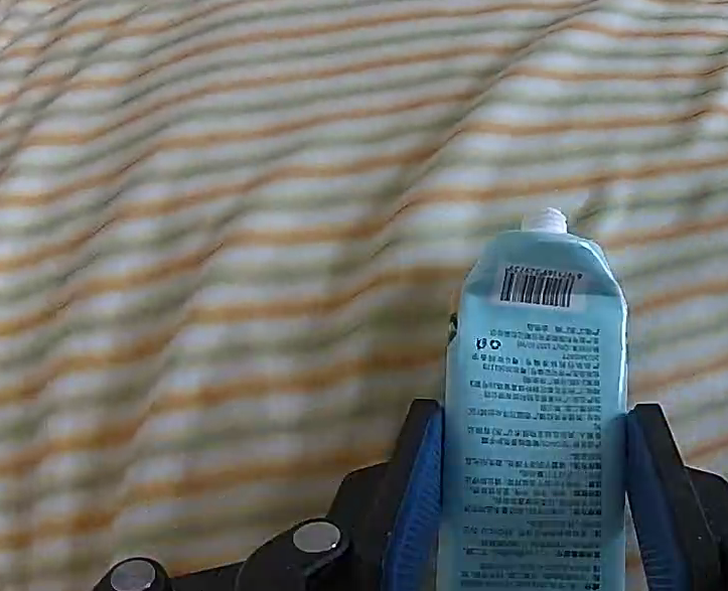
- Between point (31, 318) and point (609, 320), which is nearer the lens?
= point (609, 320)
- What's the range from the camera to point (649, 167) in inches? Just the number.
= 5.9
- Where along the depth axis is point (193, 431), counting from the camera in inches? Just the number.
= 5.3
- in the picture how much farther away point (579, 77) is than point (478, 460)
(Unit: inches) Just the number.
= 2.0
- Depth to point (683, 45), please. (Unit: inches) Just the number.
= 6.6
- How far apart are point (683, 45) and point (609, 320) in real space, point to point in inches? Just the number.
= 4.4
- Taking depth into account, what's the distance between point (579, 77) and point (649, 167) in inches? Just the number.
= 1.4
